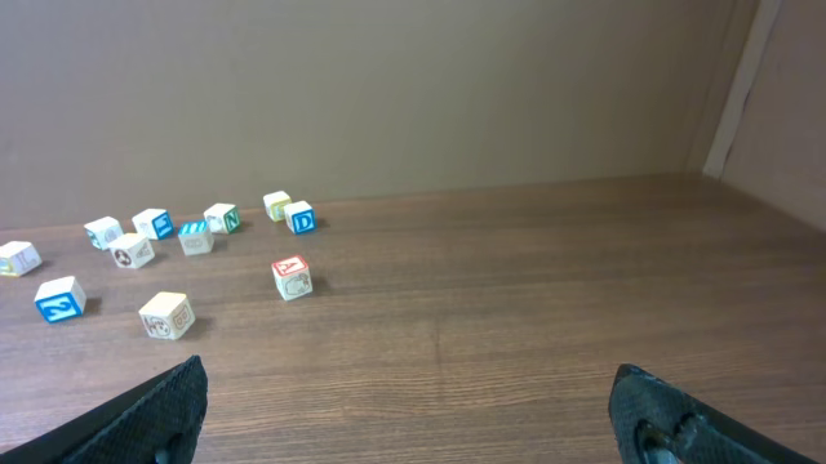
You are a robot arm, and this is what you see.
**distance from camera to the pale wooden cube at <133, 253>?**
48.5 cm

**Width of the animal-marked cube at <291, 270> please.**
3.2 cm

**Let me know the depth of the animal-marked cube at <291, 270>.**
42.0 cm

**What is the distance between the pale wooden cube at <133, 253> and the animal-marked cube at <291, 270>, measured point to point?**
21.4 cm

